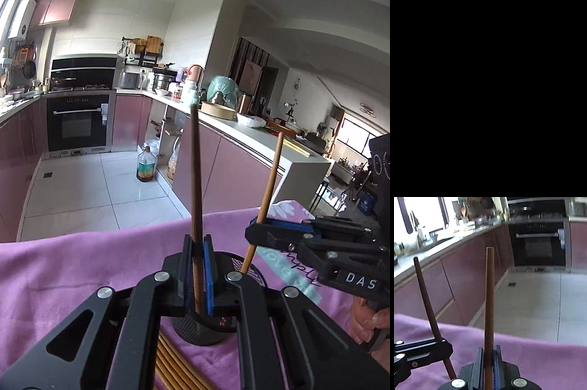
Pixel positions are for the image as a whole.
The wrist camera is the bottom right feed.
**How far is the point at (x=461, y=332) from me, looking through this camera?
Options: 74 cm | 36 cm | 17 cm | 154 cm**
36 cm

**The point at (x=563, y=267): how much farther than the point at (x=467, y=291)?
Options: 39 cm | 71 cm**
71 cm

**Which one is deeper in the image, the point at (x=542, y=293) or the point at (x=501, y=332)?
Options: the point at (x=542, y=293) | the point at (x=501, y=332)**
the point at (x=542, y=293)

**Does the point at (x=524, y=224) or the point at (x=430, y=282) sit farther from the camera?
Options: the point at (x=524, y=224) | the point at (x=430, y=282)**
the point at (x=524, y=224)

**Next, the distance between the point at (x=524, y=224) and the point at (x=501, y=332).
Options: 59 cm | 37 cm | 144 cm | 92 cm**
144 cm

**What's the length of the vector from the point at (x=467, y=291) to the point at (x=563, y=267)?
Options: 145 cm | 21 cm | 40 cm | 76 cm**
145 cm

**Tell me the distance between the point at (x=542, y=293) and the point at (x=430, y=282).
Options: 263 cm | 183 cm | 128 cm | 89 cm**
128 cm

